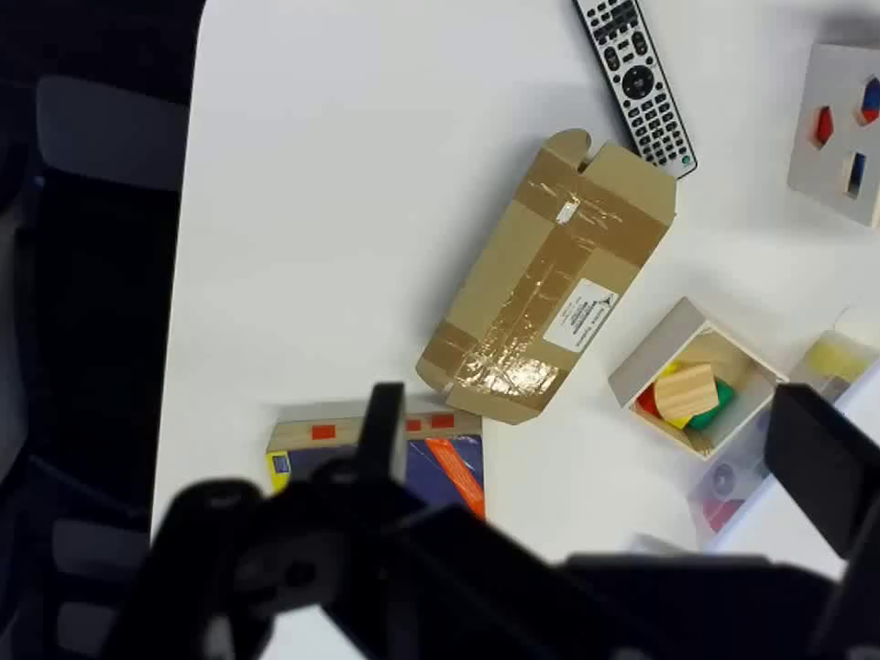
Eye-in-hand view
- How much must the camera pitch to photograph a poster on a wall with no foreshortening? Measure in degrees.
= 64
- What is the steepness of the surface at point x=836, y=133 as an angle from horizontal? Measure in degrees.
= 88
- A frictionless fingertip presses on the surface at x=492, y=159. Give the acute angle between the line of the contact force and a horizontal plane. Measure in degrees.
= 90
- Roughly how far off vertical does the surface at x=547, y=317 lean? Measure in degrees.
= 79
